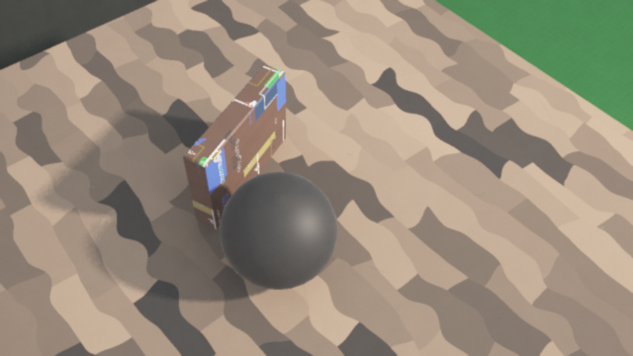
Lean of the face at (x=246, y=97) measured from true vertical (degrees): 90 degrees
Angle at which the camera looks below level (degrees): 52 degrees
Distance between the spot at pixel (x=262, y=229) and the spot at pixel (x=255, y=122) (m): 0.072 metres
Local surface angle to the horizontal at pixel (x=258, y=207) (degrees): 22 degrees
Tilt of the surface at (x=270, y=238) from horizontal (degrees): 39 degrees
